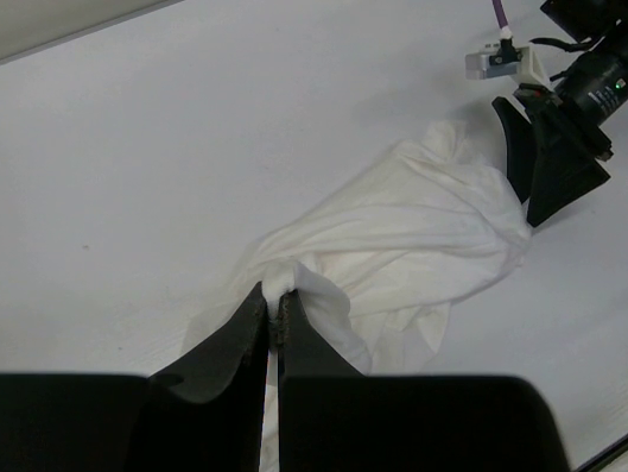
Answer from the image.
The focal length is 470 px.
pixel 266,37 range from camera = 60.6 centimetres
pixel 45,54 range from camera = 57.5 centimetres
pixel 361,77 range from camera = 59.0 centimetres
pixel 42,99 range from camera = 55.0 centimetres
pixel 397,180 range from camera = 50.3 centimetres
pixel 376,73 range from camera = 59.4 centimetres
